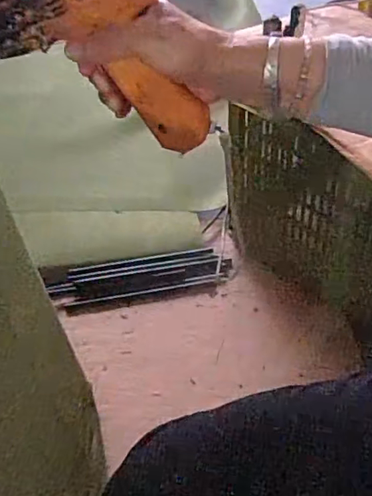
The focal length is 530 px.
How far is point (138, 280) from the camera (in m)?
0.95
